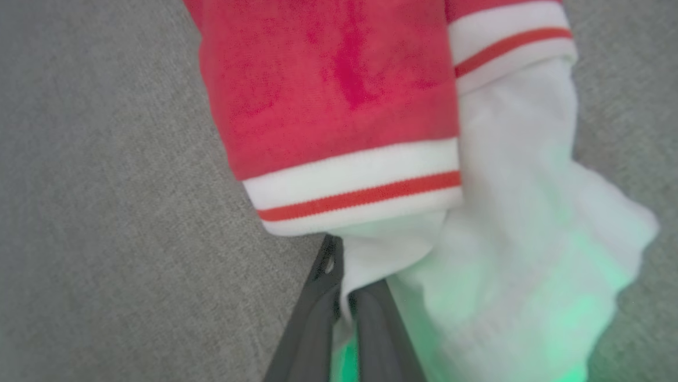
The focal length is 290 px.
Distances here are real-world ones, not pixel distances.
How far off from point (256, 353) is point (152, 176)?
0.239ft

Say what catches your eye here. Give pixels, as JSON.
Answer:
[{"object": "garment", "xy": [339, 92]}]

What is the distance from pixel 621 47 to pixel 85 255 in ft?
0.69

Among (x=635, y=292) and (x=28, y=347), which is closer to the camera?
(x=635, y=292)

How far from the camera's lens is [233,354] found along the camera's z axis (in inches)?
3.77

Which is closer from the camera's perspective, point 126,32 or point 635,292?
point 635,292

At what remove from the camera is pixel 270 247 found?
96mm

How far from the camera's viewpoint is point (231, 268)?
98mm

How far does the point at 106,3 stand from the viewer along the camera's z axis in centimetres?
11.6

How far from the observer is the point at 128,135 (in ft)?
0.35

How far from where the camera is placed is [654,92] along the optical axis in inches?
3.48

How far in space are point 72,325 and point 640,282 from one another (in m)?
0.20

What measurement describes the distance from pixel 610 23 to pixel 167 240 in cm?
17.4

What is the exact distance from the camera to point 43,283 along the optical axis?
0.368 feet

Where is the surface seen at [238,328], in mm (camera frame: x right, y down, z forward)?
(-34, 46, 96)

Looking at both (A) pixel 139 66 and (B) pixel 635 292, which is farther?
(A) pixel 139 66

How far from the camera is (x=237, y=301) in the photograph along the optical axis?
9.6 centimetres

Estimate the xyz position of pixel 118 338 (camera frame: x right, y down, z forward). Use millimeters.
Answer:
(-82, 54, 103)
